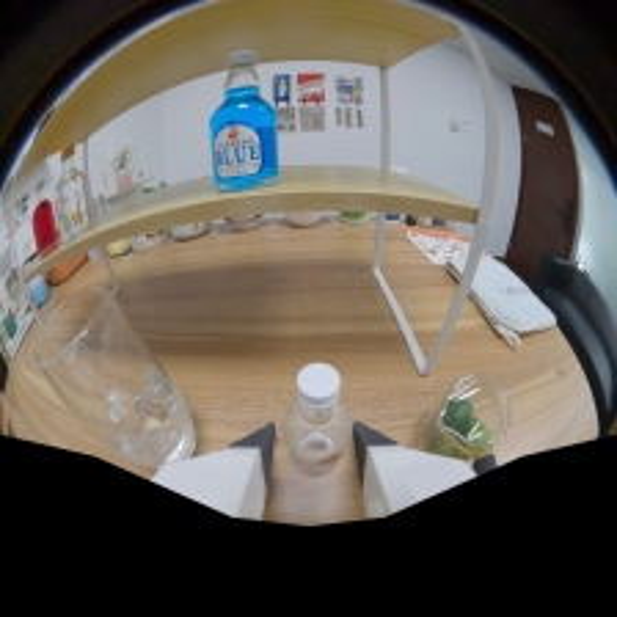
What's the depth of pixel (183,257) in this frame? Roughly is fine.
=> around 17 in
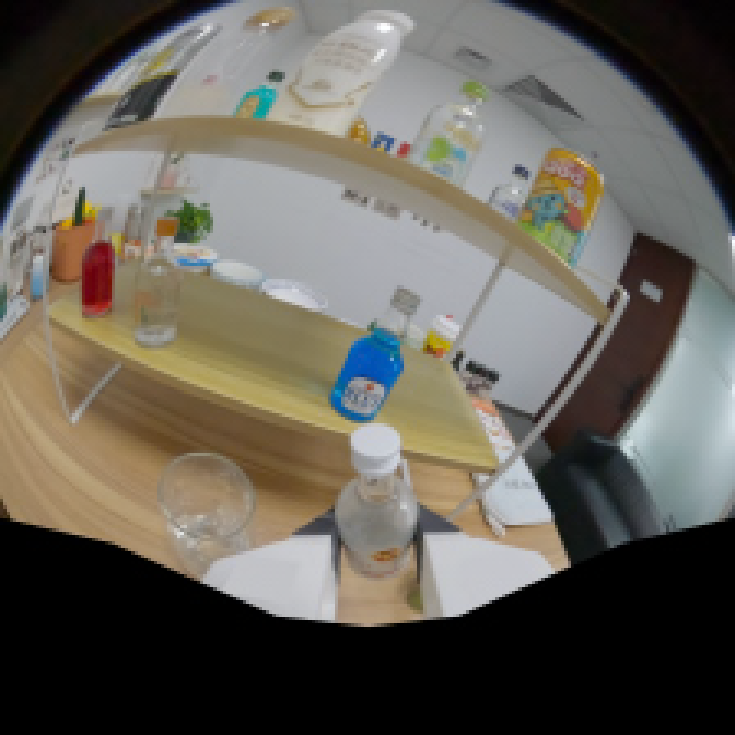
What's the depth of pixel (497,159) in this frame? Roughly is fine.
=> around 58 in
